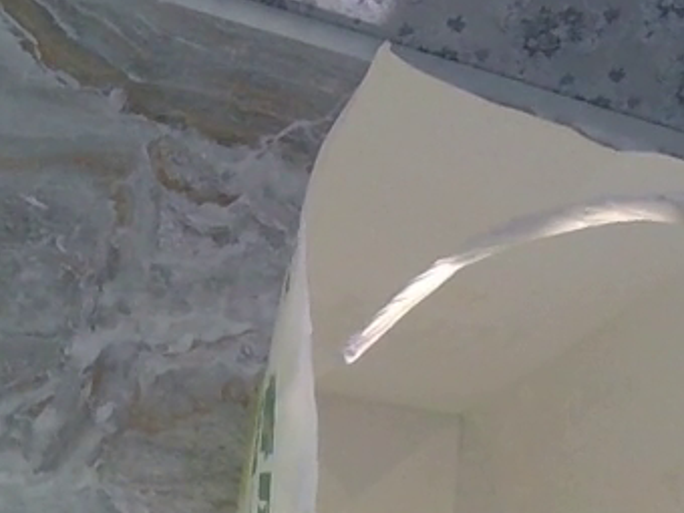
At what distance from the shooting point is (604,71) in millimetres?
523

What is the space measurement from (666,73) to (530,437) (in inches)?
11.97

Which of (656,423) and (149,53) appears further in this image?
(149,53)

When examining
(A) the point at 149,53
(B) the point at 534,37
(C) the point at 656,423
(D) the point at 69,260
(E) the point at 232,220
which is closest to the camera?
(C) the point at 656,423

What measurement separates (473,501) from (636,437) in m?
0.140

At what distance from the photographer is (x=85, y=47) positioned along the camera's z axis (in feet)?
1.509

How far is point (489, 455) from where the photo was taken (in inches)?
14.52

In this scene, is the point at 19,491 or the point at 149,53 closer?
the point at 19,491

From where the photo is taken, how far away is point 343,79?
0.491 m

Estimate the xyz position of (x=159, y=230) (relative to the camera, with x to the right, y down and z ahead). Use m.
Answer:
(-0.093, -0.013, 0.425)

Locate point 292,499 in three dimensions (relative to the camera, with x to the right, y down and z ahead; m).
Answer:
(-0.009, 0.044, 0.140)

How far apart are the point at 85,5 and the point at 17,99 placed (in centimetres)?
7.2

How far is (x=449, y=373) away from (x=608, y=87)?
28.2 cm

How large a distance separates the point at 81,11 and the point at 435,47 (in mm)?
213

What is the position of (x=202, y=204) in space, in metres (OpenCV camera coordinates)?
(-0.073, -0.027, 0.437)

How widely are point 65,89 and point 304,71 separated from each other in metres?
0.132

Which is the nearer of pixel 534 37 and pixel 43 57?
pixel 43 57

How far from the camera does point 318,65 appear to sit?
49.1 centimetres

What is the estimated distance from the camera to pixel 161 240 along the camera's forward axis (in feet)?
1.389

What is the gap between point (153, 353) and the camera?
0.398 metres

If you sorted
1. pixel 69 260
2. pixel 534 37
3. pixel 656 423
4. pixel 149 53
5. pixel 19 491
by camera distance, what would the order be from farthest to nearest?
pixel 534 37
pixel 149 53
pixel 69 260
pixel 19 491
pixel 656 423

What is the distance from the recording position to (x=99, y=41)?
464 millimetres

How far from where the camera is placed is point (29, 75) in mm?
445
